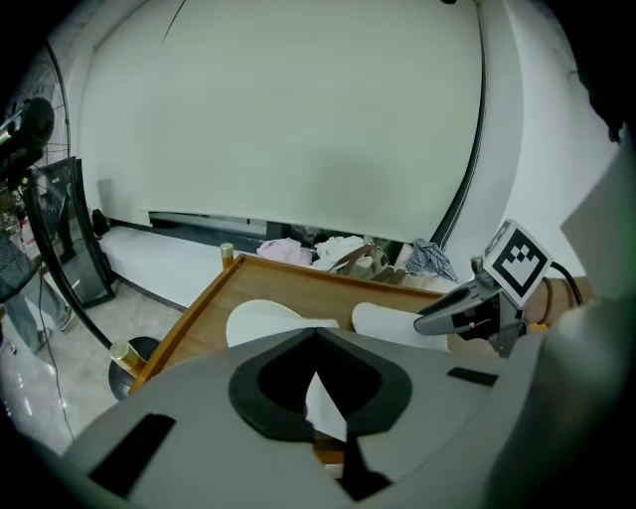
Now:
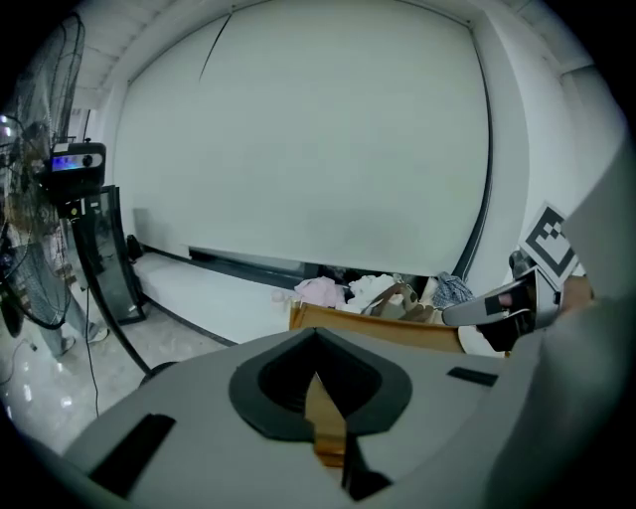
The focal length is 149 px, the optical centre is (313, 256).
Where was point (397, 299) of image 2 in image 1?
[366, 262]
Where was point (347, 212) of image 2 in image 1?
[312, 163]
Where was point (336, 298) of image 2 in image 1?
[300, 260]
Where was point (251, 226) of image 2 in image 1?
[208, 182]
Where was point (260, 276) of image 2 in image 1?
[224, 240]
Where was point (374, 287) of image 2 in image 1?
[340, 248]
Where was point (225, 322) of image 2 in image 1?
[187, 290]
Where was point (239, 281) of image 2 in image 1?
[202, 247]
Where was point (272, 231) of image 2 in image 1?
[230, 186]
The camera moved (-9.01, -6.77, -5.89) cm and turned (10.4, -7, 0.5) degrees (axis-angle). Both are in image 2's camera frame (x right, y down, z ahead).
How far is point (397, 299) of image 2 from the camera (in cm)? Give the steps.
In image 1: (366, 262)
Lens distortion: too large to triangulate
Estimated depth ~ 59.7 cm
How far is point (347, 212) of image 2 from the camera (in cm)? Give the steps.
In image 1: (312, 163)
Lens distortion: too large to triangulate
Estimated depth ~ 64.8 cm
